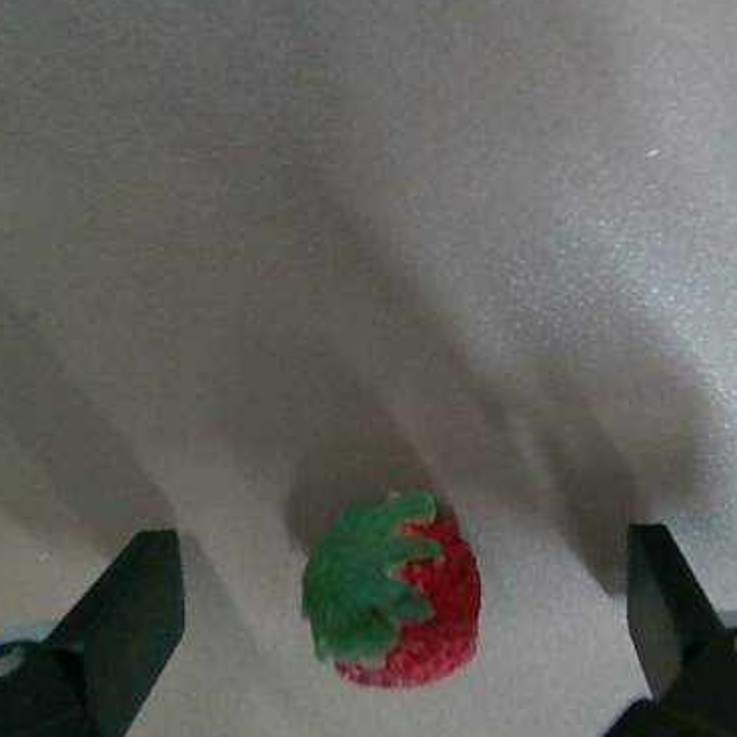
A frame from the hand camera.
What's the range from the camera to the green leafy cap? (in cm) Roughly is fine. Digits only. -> 12
